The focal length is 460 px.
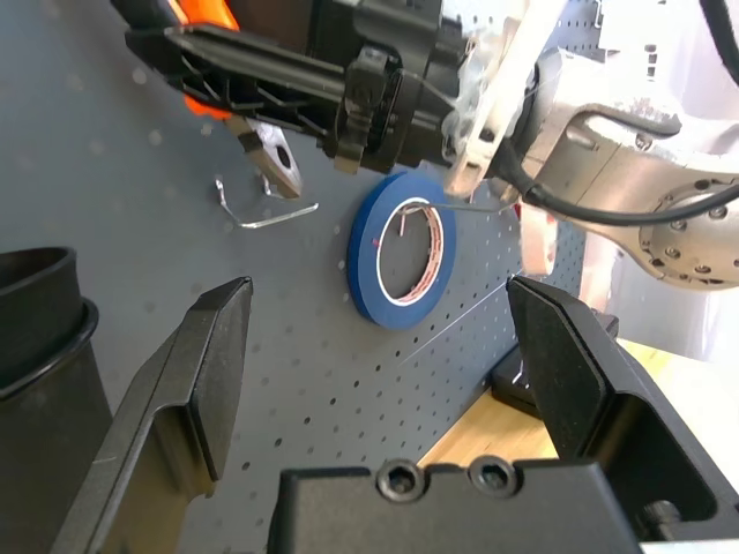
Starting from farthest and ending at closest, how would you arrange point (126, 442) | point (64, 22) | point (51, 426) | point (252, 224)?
1. point (252, 224)
2. point (64, 22)
3. point (51, 426)
4. point (126, 442)

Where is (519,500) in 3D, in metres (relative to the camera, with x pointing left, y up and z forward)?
(-0.019, -0.028, 0.059)

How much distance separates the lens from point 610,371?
0.284ft

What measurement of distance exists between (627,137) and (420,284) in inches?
7.80

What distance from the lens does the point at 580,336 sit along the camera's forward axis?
9.6cm

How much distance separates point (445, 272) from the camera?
0.361 m

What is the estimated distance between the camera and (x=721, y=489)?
6.6 cm

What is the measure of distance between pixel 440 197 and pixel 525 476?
29.9 centimetres

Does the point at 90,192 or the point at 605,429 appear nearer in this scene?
the point at 605,429

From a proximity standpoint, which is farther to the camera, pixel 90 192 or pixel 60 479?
pixel 90 192

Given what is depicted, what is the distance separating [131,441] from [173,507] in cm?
1.8

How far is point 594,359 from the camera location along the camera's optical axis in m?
0.090

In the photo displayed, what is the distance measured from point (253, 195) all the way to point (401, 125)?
117mm

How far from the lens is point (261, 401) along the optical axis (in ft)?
0.923

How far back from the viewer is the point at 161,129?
0.690 feet

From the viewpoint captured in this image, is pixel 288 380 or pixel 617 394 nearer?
pixel 617 394

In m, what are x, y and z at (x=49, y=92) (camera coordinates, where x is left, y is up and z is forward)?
(0.127, 0.075, 0.181)

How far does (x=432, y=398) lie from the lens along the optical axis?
400 mm

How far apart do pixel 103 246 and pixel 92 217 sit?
0.014 meters

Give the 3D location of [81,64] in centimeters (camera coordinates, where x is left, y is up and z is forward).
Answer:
(11.7, 8.8, 18.5)

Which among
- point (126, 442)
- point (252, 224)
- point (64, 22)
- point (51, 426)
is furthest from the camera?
point (252, 224)

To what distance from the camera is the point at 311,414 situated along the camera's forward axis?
1.016 feet

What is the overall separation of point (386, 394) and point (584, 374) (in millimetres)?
275
